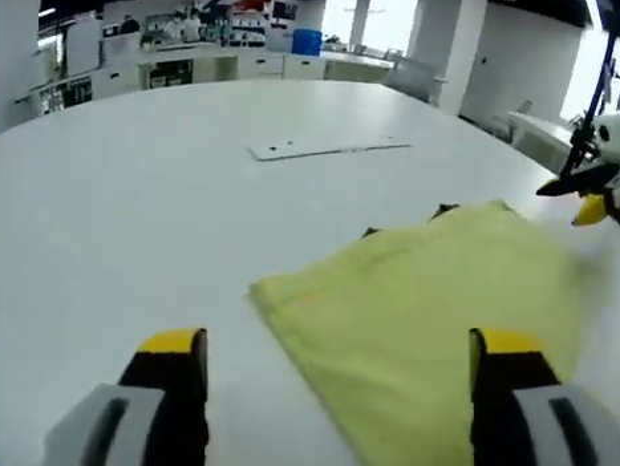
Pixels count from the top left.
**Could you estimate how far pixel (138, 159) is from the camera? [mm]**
337 mm.

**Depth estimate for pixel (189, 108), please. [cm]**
54.3 cm.

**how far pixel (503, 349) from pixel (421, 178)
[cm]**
33.9 cm.

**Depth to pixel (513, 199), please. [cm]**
37.7 cm.

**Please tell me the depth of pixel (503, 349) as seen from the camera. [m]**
0.079 m.

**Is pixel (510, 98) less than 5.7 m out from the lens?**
Yep.

